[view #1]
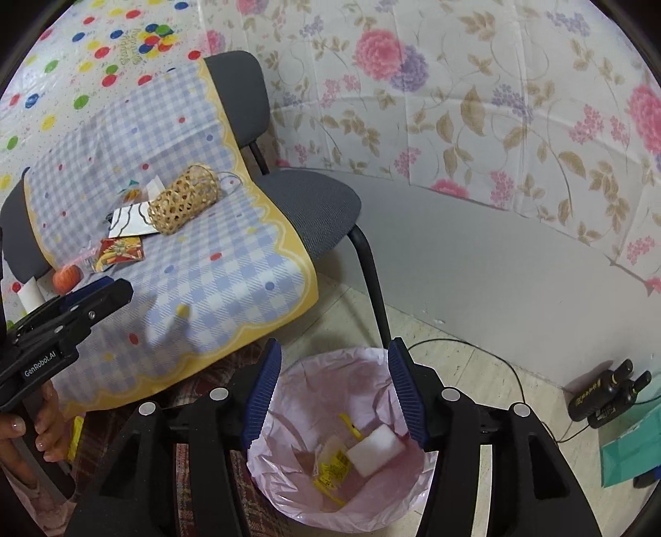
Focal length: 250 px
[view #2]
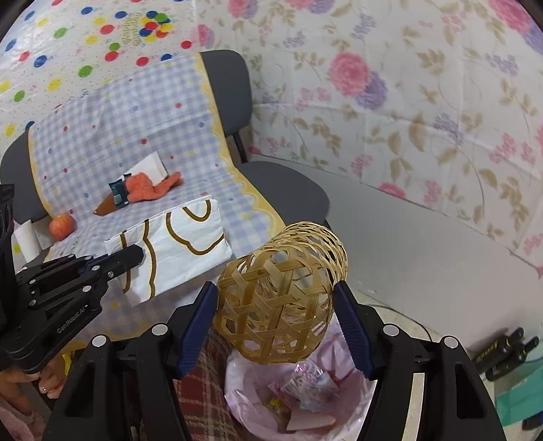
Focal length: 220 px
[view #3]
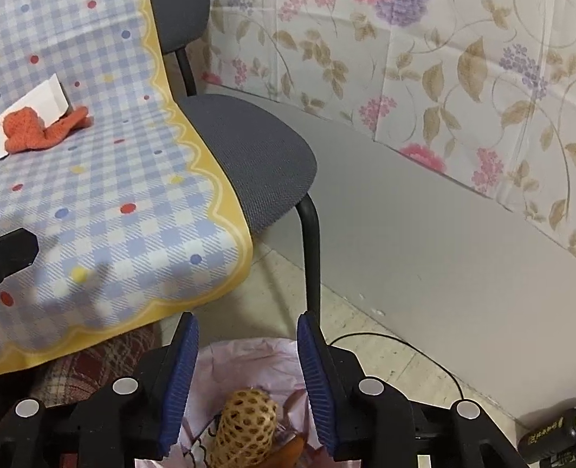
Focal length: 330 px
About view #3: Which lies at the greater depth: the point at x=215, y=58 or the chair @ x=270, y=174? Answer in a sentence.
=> The point at x=215, y=58 is further.
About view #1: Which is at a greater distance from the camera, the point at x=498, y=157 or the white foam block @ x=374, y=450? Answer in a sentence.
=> The white foam block @ x=374, y=450 is the farther one.
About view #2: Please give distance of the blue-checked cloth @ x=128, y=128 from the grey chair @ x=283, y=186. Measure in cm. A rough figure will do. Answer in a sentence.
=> They're about 43 centimetres apart.
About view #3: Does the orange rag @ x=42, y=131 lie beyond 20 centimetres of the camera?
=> Yes
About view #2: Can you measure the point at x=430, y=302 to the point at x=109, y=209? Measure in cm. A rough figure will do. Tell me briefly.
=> roughly 95 centimetres
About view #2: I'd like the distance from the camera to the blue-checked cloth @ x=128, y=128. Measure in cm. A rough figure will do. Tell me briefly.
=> About 45 centimetres.
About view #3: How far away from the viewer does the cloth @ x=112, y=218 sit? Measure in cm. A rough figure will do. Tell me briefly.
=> Somewhere near 27 centimetres.
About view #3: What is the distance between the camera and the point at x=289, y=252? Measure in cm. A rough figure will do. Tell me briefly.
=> About 86 centimetres from the camera.
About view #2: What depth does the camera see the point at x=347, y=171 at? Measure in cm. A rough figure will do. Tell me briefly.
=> 55 centimetres from the camera.
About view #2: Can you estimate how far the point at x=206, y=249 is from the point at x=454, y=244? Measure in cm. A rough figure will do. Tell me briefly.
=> Close to 54 centimetres.
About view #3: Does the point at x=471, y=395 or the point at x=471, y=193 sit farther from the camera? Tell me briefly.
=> The point at x=471, y=395.
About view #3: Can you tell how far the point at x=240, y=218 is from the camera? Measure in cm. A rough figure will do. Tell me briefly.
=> Roughly 29 centimetres from the viewpoint.
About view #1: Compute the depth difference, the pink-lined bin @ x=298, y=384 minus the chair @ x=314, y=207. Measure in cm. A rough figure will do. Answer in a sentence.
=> It's 5 centimetres farther away.
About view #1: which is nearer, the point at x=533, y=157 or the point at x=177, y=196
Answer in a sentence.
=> The closer one is the point at x=533, y=157.
